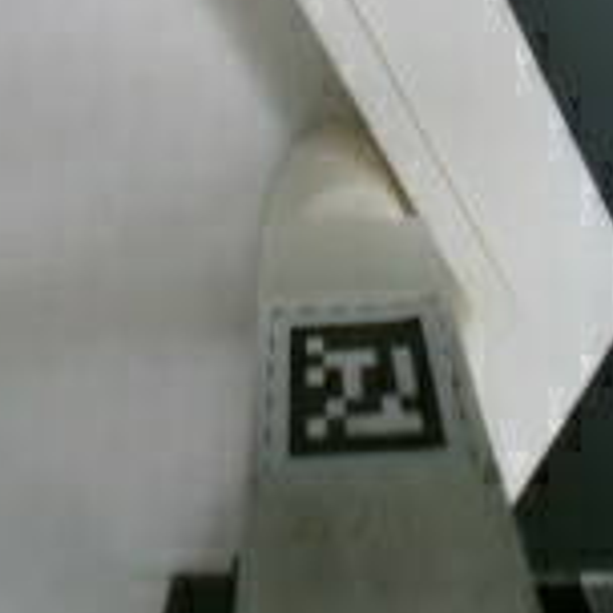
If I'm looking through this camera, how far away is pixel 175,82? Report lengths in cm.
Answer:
14.6cm
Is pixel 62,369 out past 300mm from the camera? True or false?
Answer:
false
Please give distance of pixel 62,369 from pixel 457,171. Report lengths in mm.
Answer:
98mm
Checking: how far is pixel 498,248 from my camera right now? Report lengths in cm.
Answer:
13.2cm
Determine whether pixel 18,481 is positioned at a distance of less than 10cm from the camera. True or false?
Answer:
false
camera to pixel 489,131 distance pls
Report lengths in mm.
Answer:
126mm
